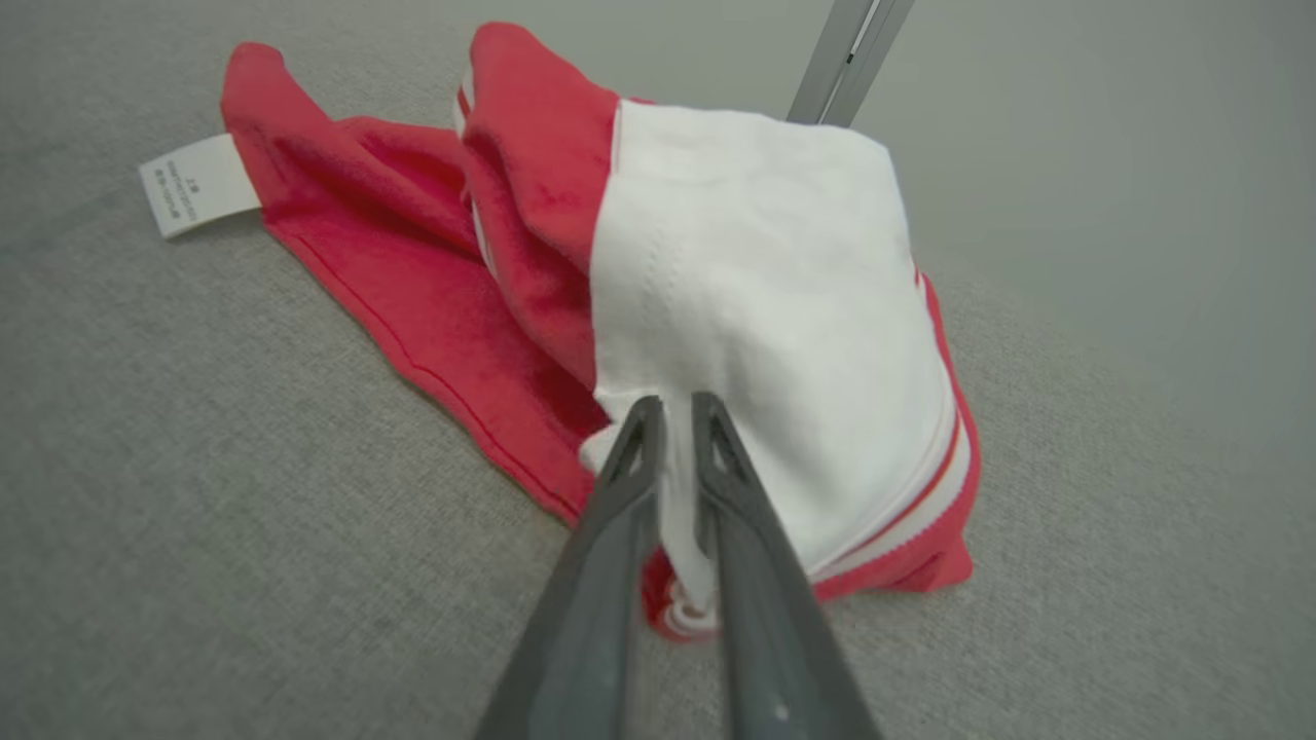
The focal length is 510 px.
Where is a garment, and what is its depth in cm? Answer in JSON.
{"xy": [490, 234], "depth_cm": 12.3}
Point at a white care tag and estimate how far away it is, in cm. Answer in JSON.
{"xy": [193, 178], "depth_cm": 16.0}
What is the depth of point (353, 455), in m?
0.129
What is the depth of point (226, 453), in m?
0.123
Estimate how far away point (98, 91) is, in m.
0.205
